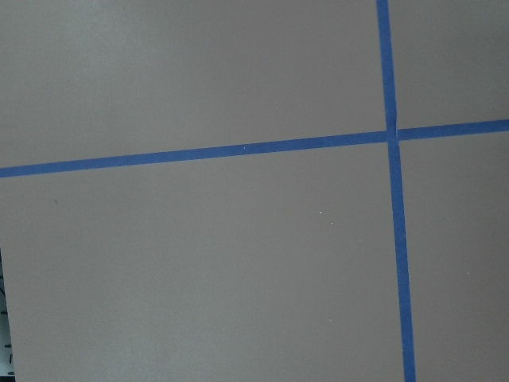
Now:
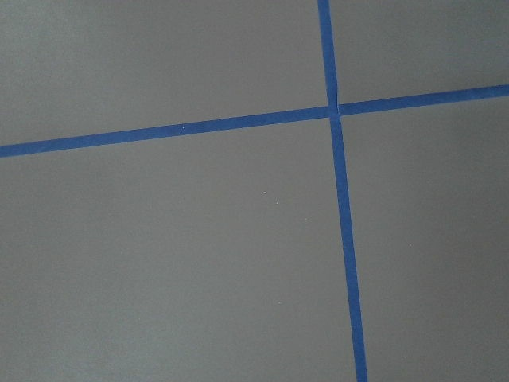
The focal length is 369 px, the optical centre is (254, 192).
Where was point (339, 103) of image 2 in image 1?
[398, 128]
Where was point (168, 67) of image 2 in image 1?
[233, 91]
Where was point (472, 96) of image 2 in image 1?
out of view
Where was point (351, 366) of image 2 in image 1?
out of view
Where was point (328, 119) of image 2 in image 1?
[386, 144]
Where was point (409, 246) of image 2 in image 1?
[465, 273]
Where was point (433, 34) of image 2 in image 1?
[499, 61]
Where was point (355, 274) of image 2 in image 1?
[408, 298]
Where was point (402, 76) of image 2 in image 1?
[464, 103]
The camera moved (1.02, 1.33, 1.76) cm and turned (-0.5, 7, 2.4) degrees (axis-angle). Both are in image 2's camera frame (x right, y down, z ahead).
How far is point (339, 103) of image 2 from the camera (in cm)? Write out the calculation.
Match in image 1: (398, 128)
Lens distortion: small
Corrected for the turn = (398, 128) rotated by (0.5, -7, -2.4) degrees = (346, 122)
Disparity in y = 122 − 103 = 19 px
Pixels from centre = 122 − 192 = -70 px
Depth = (focal length × move down − pixels from centre × move ahead) ÷ disparity = (369 × 1.33 − (-70) × 1.76) ÷ 19 = (490.77 − (-123.2)) ÷ 19 = 613.97 ÷ 19 = 32.3 cm
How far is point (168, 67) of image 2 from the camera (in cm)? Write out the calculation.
Match in image 1: (233, 91)
Lens distortion: small
Corrected for the turn = (233, 91) rotated by (0.5, -7, -2.4) degrees = (183, 88)
Disparity in y = 88 − 67 = 21 px
Pixels from centre = 88 − 192 = -104 px
Depth = (focal length × move down − pixels from centre × move ahead) ÷ disparity = (369 × 1.33 − (-104) × 1.76) ÷ 21 = (490.77 − (-183.04)) ÷ 21 = 673.81 ÷ 21 = 32.1 cm
